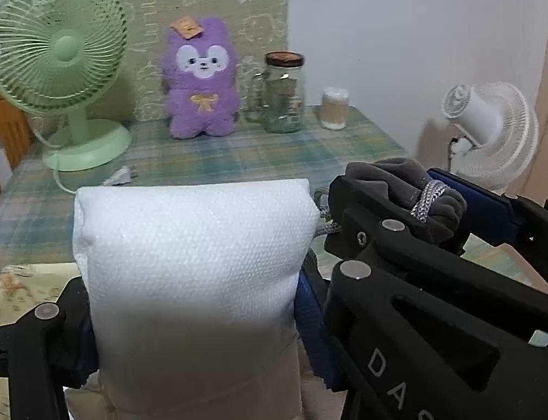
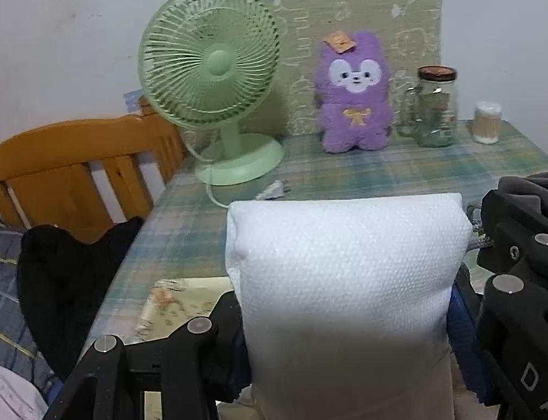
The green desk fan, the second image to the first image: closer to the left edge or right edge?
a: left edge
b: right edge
a
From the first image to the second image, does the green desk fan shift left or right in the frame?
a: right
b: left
a
